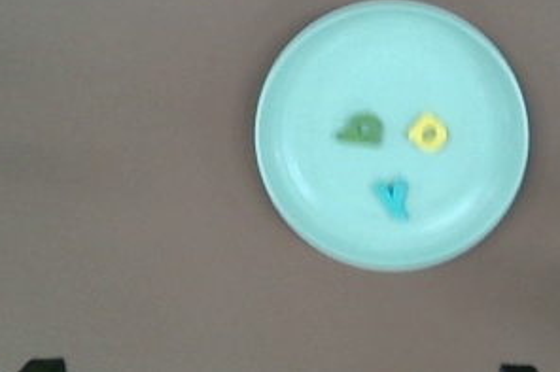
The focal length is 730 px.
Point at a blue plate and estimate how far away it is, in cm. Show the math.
Location: (394, 131)
Edges: (256, 135), (526, 135)
Size in the image = 526 - 256 = 270 px
True size: about 19.7 cm
Distance = focal length * true size / size in the image = 730 * 19.7 / 270 = 53.3 cm
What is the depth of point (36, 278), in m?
0.612
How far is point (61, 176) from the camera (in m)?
0.592
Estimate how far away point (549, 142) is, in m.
0.546
